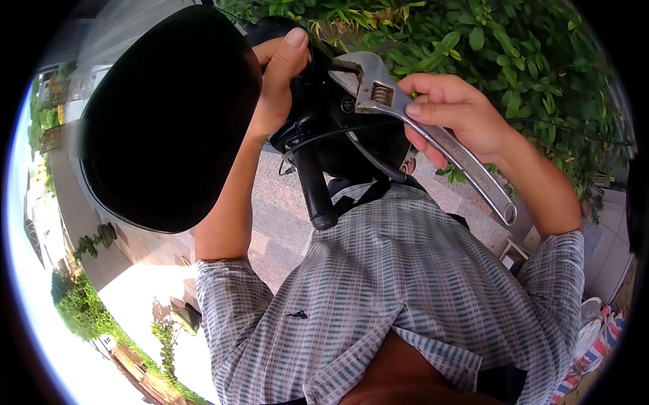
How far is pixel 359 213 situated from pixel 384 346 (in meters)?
0.23

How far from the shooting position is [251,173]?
9.69 inches

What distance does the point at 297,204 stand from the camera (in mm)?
1530

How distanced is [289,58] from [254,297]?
0.29 meters

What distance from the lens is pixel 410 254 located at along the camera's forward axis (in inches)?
10.06

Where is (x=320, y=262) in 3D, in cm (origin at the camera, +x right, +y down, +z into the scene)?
(-0.9, 7.6, 27.4)

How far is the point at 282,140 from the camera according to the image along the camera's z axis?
11.37 inches

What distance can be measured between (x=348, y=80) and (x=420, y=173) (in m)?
1.26

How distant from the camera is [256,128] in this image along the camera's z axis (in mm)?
183

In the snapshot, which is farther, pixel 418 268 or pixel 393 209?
pixel 393 209

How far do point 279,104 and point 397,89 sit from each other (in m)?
0.12

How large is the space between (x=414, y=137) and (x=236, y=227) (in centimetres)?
25.3

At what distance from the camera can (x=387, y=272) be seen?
23.2 cm

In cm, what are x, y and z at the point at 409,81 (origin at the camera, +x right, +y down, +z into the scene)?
(8.9, -13.4, 18.2)

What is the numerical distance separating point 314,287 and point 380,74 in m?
0.26

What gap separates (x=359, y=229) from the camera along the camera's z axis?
0.33 meters

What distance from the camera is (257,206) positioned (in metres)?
1.63

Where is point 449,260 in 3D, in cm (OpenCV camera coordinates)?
(15.6, 6.9, 22.5)

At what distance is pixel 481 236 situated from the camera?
1.39m
